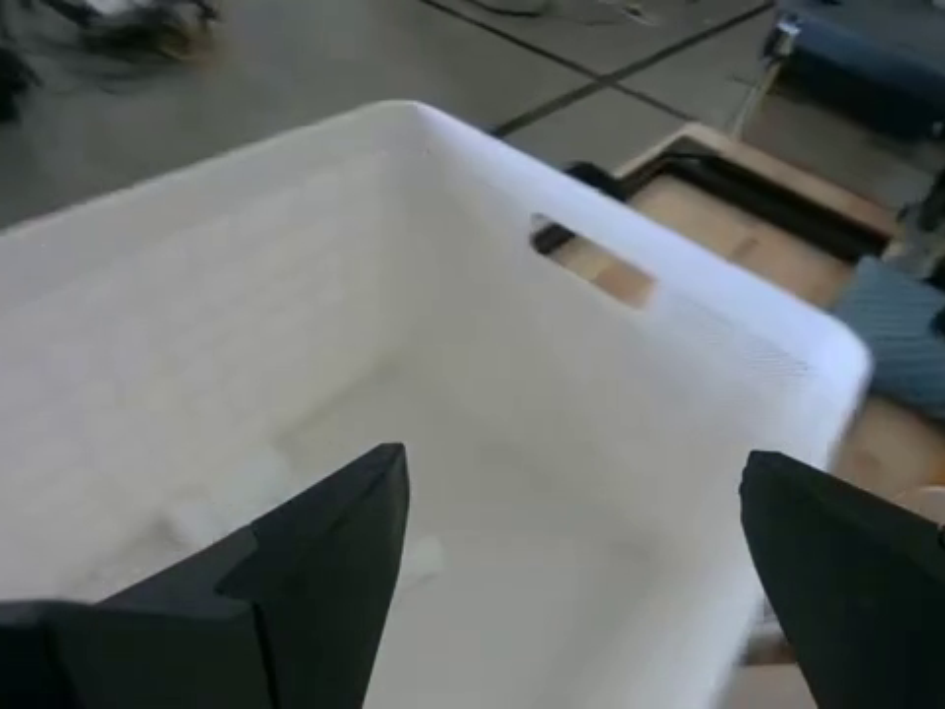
gripper advance to level with the white bin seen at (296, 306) (millimeters) ... 268
the white bin left/right from fingers (millimeters) ... left by 142
